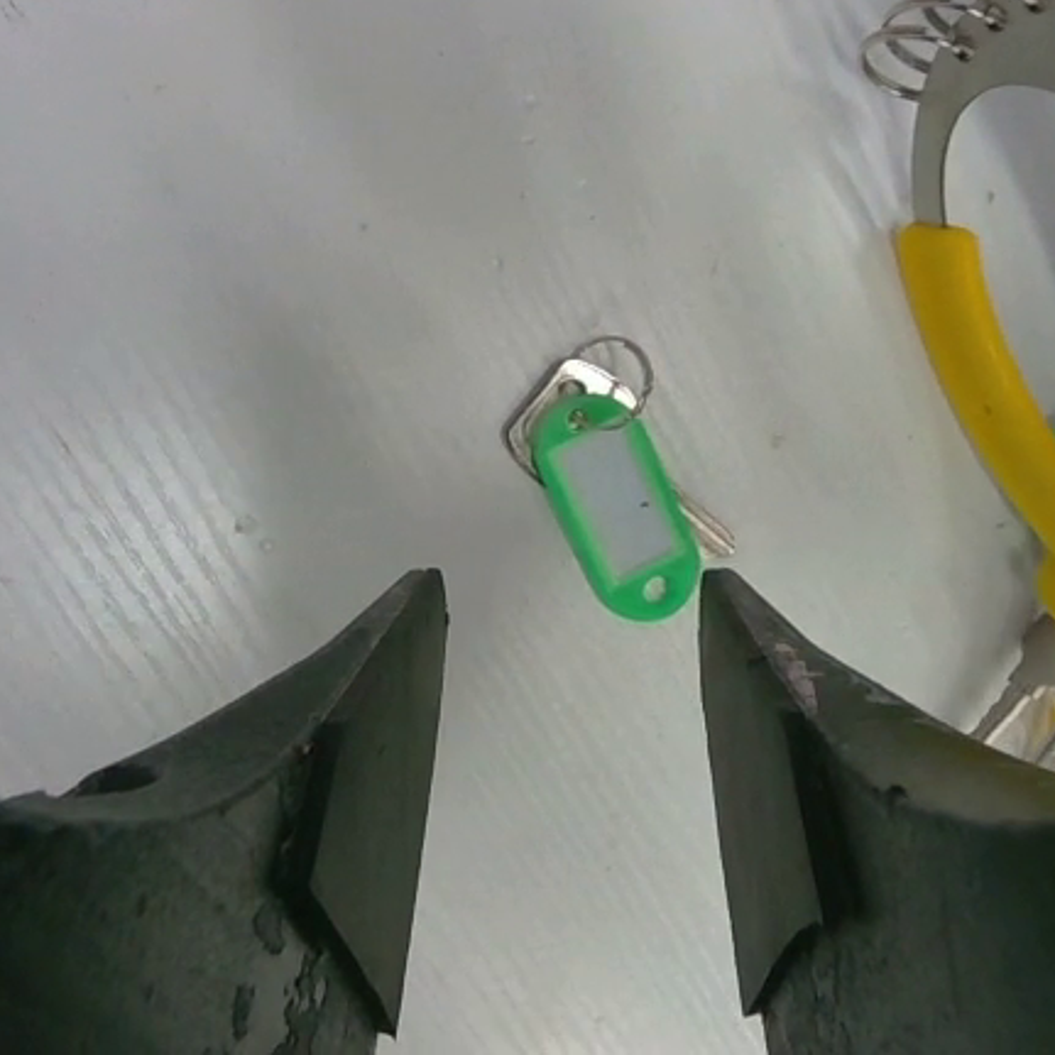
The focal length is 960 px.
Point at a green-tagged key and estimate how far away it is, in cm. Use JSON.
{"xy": [598, 461], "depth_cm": 18.4}
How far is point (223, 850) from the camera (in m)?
0.057
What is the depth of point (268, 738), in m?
0.084
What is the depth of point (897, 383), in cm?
20.2
